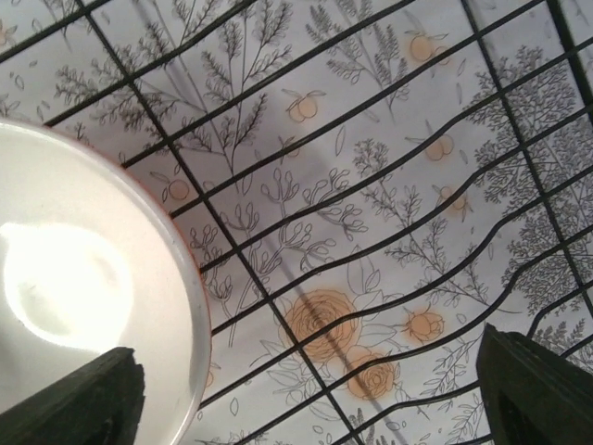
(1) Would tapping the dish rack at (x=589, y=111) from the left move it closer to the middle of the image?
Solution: no
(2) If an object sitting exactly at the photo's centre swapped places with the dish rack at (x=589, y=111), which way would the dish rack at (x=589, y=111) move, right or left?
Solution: left
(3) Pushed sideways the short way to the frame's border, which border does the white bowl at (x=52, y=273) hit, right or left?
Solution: left
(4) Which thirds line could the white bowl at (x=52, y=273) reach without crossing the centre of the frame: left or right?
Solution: left
